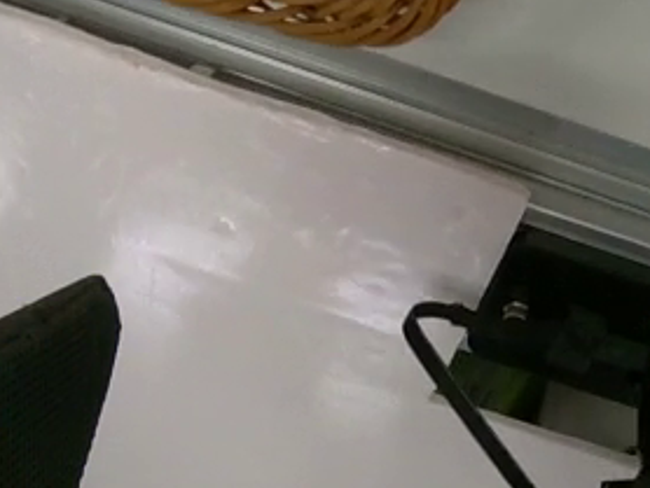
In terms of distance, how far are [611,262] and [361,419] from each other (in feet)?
0.521

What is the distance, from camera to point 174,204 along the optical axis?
0.391 metres

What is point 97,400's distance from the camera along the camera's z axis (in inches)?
5.78

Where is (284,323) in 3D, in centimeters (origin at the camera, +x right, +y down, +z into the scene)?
(-1.8, 3.6, 42.1)

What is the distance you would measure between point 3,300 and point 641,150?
309mm

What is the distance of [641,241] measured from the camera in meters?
0.349

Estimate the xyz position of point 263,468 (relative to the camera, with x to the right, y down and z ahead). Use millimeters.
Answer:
(-32, 120, 502)

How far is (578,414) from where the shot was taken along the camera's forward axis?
41.3 cm

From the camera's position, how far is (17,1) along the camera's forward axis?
1.170 ft

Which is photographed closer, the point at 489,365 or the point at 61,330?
the point at 61,330

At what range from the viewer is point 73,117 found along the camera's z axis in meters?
0.374

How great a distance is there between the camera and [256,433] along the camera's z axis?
48.1cm

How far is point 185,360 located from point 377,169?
0.162m

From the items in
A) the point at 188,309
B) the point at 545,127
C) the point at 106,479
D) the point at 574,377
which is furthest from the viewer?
the point at 106,479

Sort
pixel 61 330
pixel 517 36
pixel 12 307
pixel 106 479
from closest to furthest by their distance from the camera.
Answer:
pixel 61 330 < pixel 517 36 < pixel 12 307 < pixel 106 479

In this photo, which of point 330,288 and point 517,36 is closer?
point 517,36

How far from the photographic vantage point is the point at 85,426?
0.142 meters

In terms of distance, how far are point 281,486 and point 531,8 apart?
0.311 m

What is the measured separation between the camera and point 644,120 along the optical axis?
311mm

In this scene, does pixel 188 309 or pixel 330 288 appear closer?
pixel 330 288

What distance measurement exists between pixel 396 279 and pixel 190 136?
0.335 feet

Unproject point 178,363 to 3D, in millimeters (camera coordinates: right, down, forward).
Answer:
(-70, 58, 460)

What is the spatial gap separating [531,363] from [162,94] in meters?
0.192
